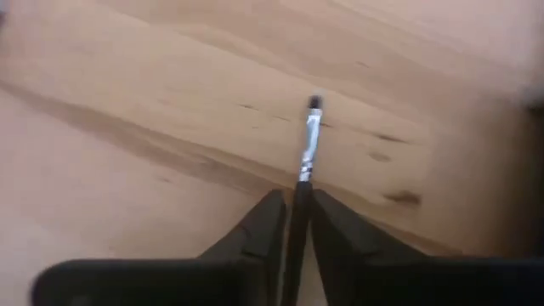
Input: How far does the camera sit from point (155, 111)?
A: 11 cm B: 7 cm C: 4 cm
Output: A
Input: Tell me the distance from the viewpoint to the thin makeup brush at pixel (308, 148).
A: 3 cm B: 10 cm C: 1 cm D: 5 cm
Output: B
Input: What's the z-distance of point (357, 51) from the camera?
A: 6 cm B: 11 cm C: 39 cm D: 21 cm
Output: B
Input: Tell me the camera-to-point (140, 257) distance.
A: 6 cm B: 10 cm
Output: B
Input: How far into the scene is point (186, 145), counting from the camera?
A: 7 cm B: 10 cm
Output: B
